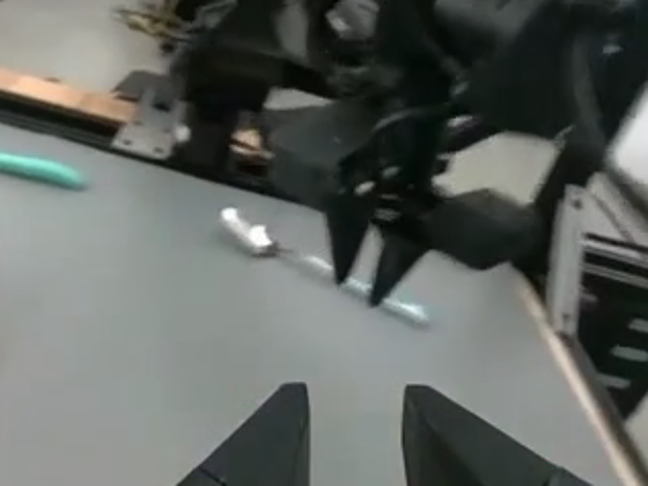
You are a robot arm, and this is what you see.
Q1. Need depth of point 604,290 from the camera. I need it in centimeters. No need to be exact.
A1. 74 cm

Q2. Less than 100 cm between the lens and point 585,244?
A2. yep

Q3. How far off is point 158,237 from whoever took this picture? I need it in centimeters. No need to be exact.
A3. 55 cm

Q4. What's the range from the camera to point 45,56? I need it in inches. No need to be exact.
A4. 121 in

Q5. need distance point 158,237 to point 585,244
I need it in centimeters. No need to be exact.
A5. 50 cm

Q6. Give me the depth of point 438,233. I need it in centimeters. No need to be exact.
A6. 36 cm

